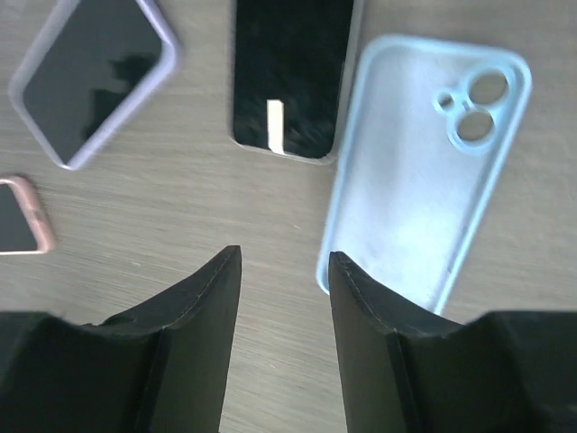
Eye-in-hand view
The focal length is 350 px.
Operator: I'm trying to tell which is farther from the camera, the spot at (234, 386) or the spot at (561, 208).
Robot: the spot at (234, 386)
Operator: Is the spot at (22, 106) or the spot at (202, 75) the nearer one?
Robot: the spot at (202, 75)
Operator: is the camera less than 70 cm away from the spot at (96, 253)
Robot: yes
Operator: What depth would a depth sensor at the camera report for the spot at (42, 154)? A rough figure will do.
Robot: 30 cm
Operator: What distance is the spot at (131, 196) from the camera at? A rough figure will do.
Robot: 28 cm
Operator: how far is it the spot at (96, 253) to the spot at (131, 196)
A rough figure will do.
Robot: 8 cm
